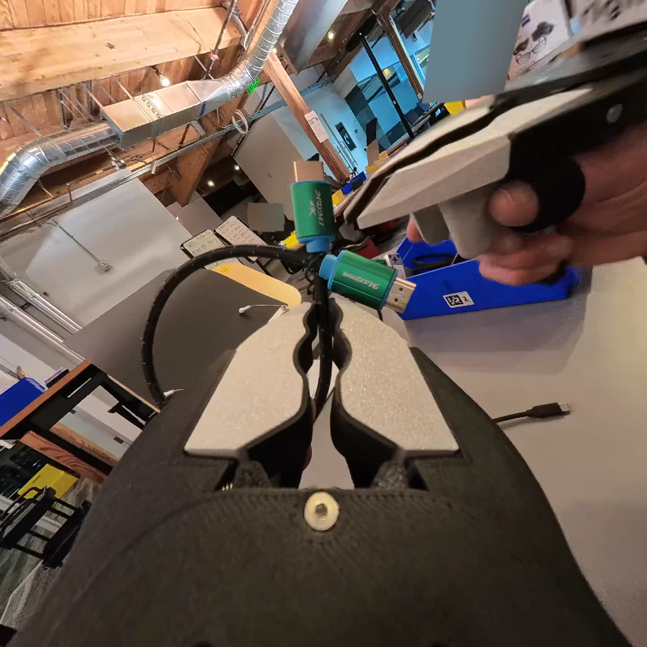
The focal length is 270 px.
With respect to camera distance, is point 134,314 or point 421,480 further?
point 134,314

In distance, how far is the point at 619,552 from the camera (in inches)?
7.32

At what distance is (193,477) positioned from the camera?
0.06 metres

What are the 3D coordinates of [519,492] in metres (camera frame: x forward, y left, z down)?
(0.055, -0.040, 0.034)

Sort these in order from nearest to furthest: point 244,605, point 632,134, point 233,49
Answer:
point 244,605, point 632,134, point 233,49

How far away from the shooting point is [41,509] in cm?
161.2

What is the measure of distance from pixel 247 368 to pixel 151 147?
529.0 cm

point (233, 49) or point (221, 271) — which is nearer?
point (221, 271)

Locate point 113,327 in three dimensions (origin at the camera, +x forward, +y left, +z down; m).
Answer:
(0.567, 0.439, 0.008)

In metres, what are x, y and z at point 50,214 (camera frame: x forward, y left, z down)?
(3.430, 3.447, -1.373)

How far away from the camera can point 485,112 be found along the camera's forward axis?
14.1 cm

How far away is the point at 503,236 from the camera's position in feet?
0.53

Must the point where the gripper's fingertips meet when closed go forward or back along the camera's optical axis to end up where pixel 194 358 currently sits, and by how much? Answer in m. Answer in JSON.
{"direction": "forward", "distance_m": 0.339}

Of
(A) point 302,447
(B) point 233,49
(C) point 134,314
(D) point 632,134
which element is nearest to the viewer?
(A) point 302,447

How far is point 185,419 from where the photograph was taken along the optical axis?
0.229 feet

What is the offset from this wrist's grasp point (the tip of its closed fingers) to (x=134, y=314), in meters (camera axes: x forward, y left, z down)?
(0.447, 0.411, -0.010)

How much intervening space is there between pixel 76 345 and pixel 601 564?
0.79 metres

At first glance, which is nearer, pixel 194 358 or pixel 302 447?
pixel 302 447

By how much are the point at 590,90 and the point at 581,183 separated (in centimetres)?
3.4

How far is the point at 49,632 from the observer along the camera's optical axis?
0.04 meters

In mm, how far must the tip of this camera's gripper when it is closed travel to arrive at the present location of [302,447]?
81

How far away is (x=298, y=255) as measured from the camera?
129mm

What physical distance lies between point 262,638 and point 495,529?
0.04 metres

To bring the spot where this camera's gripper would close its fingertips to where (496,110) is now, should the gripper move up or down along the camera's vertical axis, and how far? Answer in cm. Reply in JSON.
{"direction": "up", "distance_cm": 10.0}

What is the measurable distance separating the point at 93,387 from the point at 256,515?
183.2 cm

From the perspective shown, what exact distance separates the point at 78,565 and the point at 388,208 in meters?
0.14

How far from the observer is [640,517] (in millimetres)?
191
